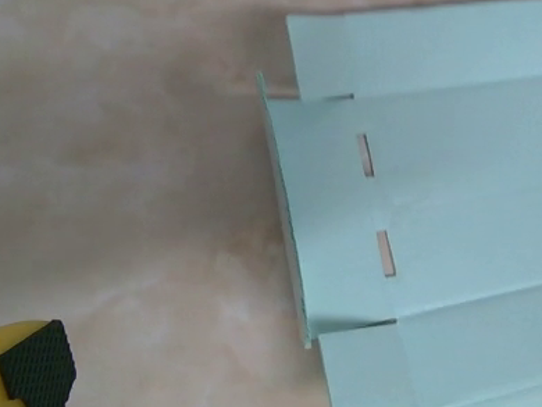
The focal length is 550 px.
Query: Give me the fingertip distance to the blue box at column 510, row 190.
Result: 7.3 inches
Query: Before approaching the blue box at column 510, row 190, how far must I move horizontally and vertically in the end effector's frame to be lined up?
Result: right by 3.2 inches, down by 2.3 inches
